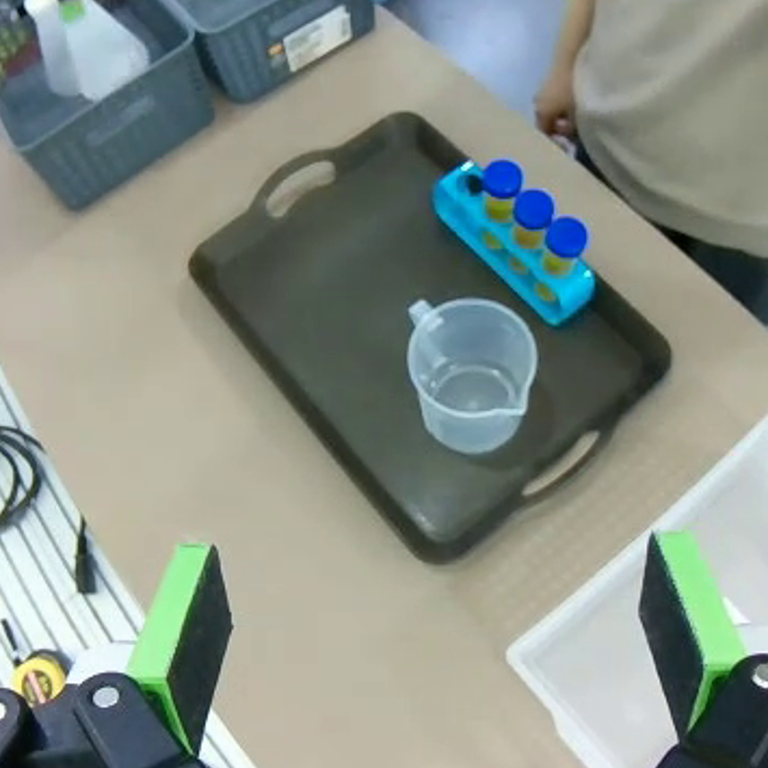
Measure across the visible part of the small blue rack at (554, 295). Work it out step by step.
Actual size ~ 17.6 cm
Opposite edges: (444, 175), (580, 306)
Size in the image = sqrt((580 - 444)**2 + (306 - 175)**2) = 189 px
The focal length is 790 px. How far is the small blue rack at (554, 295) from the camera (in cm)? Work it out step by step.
Distance = focal length * actual size / size in the image = 790 * 17.6 / 189 = 73.6 cm
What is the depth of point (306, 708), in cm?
58.3
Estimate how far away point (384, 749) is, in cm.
56.4
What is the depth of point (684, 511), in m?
0.569
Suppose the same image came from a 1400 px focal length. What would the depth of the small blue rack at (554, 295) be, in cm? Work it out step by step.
Distance = focal length * actual size / size in the image = 1400 * 17.6 / 189 = 130.4 cm
